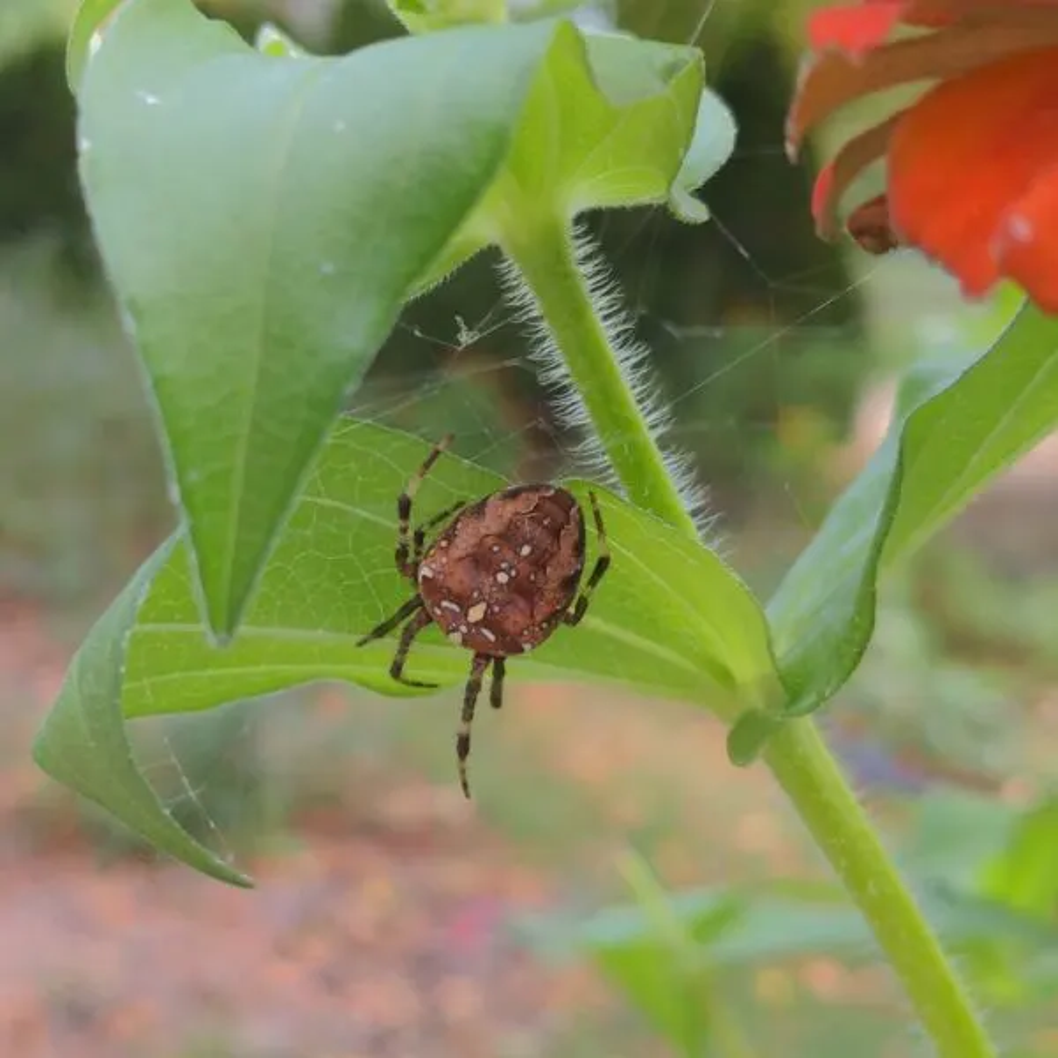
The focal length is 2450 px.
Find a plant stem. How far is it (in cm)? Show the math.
Location: (595, 364)
Edge pixels: (524, 223), (697, 536)
Size in the image = sqrt((697 - 524)^2 + (536 - 223)^2) = 358 px
Real size: about 2.7 cm
Depth = focal length * real size / size in the image = 2450 * 2.7 / 358 = 18.5 cm
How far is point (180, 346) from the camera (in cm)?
14.0
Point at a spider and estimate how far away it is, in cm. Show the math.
Location: (491, 582)
Edge pixels: (459, 780), (543, 487)
Size in the image = sqrt((543 - 459)^2 + (780 - 487)^2) = 305 px
Real size: about 2.8 cm
Depth = focal length * real size / size in the image = 2450 * 2.8 / 305 = 22.5 cm
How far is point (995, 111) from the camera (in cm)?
15.8
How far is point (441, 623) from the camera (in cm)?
22.5
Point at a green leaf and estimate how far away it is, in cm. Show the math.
Location: (357, 589)
Edge pixels: (76, 658), (732, 573)
Size in the image = sqrt((732 - 76)^2 + (658 - 573)^2) = 661 px
Real size: about 5.3 cm
Depth = focal length * real size / size in the image = 2450 * 5.3 / 661 = 19.6 cm
